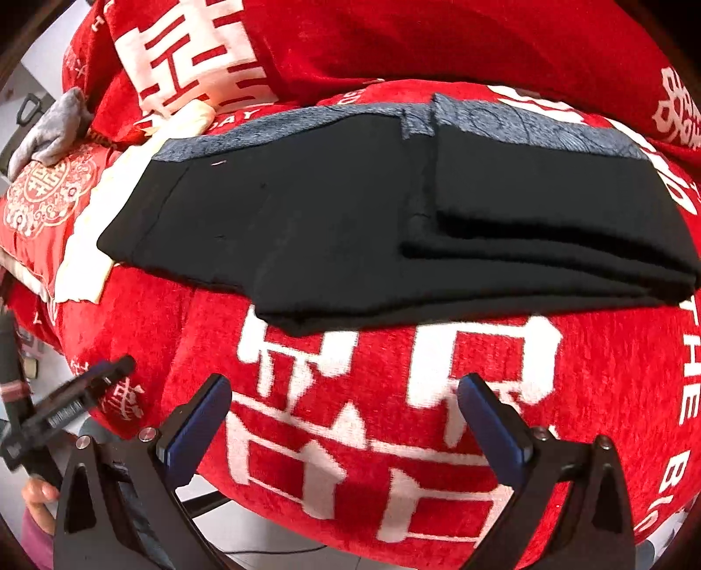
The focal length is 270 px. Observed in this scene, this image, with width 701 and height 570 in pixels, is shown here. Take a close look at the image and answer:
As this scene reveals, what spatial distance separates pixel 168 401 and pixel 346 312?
0.18 m

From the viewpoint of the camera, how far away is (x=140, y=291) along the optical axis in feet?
0.75

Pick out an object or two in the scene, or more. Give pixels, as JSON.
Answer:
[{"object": "pink sleeve", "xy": [37, 533]}]

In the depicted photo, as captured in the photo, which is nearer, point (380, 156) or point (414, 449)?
point (414, 449)

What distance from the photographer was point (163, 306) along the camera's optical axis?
0.729 ft

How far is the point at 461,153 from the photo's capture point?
118 mm

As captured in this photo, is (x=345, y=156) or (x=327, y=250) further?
(x=345, y=156)

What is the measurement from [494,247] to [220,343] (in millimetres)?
176

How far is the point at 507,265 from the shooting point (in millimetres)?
108

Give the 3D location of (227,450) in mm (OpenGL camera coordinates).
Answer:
(-81, -105, -154)

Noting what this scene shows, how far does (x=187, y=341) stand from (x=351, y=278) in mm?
156

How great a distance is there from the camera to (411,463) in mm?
115

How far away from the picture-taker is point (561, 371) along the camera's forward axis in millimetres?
104

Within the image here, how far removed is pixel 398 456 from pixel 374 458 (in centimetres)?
1.3

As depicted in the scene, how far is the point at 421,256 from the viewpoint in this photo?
12.1 cm

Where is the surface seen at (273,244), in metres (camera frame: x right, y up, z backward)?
(-0.044, 0.034, -0.163)

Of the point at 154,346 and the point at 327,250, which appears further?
the point at 154,346

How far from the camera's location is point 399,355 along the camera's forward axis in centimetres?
13.3
